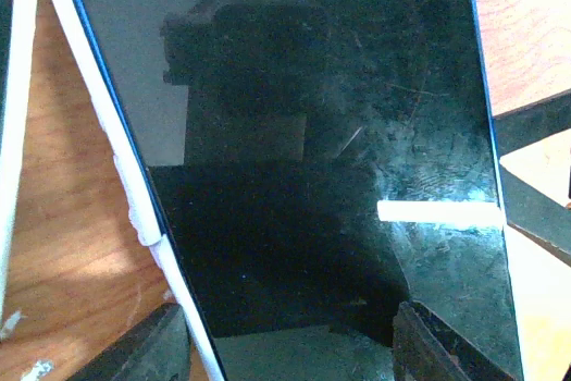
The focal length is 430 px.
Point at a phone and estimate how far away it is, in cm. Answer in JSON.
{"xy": [281, 63], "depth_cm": 8.3}
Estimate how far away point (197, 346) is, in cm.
9.3
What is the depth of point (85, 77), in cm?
7.7
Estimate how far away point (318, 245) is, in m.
0.092
